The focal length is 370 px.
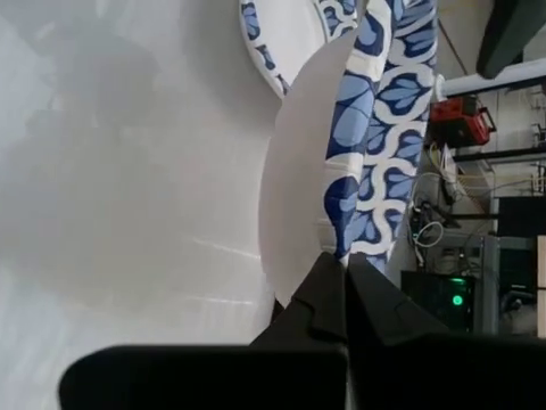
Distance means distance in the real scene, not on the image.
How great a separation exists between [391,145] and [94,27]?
0.199 meters

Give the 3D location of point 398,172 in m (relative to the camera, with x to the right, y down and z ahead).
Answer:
(0.066, -0.017, 0.187)

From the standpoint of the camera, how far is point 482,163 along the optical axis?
9.958ft

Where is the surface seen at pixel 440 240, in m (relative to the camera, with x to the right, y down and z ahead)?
(1.264, 0.269, 2.679)

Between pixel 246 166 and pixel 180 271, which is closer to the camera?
pixel 180 271

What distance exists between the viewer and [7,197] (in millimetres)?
203

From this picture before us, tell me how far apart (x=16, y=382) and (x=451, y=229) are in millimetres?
3050

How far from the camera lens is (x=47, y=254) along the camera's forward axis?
21.7cm

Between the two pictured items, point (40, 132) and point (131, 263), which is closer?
point (40, 132)

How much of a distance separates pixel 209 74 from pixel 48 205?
16.0 centimetres

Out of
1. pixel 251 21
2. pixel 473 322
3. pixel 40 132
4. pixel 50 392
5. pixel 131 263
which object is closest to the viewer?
pixel 50 392

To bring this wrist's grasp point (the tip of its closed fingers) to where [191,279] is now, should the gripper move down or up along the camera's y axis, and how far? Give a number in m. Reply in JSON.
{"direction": "down", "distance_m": 0.038}

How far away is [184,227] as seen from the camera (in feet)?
0.936

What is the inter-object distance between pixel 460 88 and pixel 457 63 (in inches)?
24.75

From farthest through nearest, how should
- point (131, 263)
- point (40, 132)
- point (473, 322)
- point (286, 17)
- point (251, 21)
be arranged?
point (473, 322) → point (286, 17) → point (251, 21) → point (131, 263) → point (40, 132)

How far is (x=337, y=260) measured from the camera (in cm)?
9.7

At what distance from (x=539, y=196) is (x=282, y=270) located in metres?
3.010

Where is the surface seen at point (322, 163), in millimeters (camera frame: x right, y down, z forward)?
(14, -12, 103)

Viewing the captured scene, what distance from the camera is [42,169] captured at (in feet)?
0.709

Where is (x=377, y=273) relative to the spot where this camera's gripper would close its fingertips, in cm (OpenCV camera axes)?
(0.7, -0.3, -2.1)

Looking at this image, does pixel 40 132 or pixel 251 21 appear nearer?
pixel 40 132

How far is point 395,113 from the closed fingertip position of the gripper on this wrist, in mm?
112

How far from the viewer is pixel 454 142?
2909 millimetres

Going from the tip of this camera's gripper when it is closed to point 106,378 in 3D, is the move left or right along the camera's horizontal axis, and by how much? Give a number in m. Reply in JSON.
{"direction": "left", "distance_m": 0.033}

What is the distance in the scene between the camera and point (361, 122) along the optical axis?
0.098 m

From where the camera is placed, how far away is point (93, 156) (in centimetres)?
23.7

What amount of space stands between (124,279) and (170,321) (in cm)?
4.9
